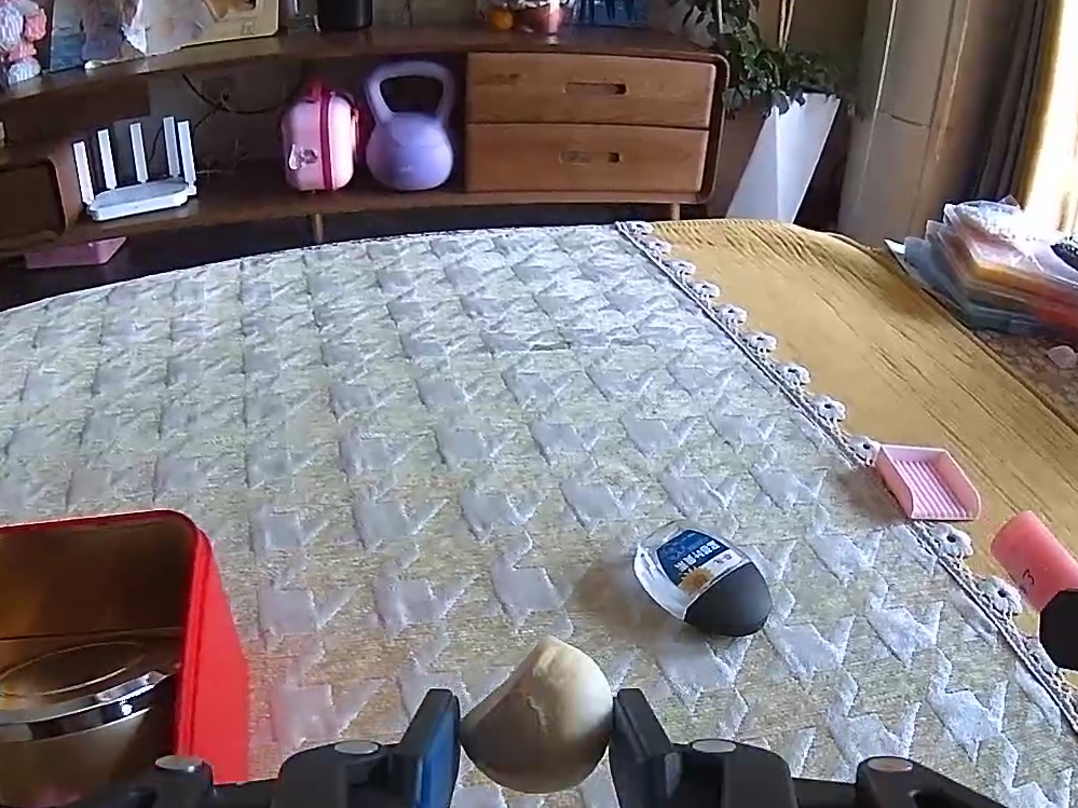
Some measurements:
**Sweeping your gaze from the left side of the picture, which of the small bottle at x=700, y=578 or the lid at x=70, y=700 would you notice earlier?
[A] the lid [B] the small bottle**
A

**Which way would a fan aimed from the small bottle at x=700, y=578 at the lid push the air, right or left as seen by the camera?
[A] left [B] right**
A

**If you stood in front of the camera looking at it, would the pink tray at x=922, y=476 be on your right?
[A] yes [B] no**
B

